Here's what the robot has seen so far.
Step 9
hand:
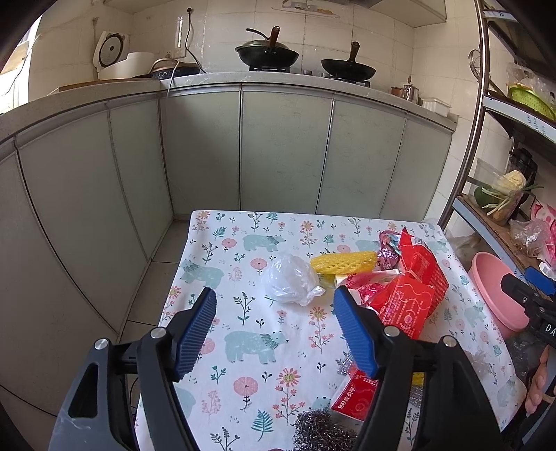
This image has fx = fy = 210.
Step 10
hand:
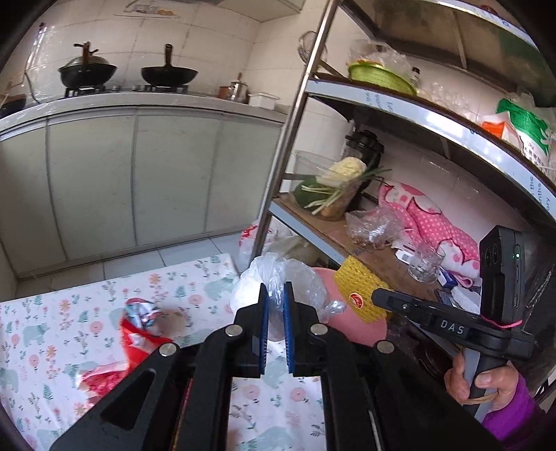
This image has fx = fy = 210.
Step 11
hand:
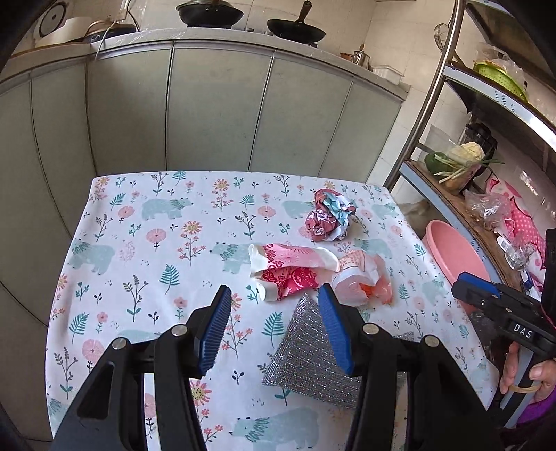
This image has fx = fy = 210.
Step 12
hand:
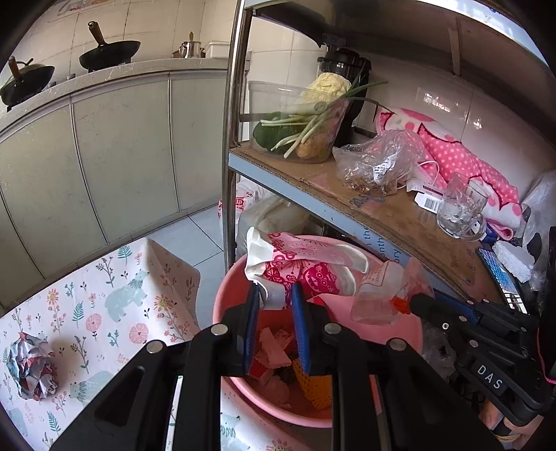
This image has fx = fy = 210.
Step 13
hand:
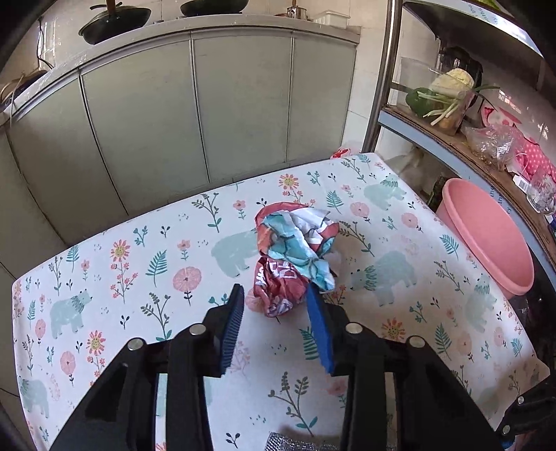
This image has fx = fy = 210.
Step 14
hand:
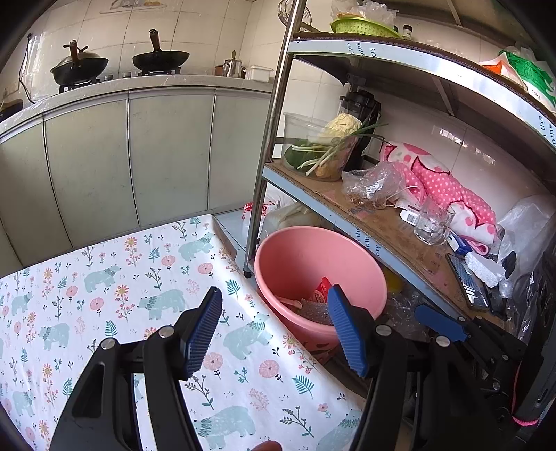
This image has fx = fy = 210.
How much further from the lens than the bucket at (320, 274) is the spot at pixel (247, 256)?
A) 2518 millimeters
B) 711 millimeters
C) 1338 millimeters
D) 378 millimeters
D
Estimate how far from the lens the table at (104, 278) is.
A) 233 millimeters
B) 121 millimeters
A
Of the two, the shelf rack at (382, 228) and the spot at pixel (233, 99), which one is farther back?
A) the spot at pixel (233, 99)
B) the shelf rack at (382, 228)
A
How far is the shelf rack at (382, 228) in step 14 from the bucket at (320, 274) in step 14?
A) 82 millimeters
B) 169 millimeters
B
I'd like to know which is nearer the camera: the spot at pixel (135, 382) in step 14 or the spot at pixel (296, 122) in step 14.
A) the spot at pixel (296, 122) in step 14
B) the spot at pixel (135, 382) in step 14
B
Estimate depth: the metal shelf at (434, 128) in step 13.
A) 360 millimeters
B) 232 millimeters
A
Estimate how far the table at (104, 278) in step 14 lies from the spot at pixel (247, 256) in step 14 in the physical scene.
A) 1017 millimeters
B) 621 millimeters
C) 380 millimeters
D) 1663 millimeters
B
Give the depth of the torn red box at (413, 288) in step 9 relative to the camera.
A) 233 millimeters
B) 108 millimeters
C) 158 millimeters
C
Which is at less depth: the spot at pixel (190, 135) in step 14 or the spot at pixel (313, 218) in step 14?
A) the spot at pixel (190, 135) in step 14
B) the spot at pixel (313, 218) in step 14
B
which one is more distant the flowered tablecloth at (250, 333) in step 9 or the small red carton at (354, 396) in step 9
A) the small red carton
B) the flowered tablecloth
B
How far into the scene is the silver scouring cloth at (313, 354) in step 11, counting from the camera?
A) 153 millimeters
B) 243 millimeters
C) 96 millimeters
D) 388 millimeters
A
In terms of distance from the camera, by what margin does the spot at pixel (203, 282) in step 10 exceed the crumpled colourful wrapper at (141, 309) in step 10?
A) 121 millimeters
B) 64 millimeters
A
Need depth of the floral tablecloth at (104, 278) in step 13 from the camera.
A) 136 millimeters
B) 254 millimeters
A
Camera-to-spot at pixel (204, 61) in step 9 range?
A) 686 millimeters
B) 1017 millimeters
B
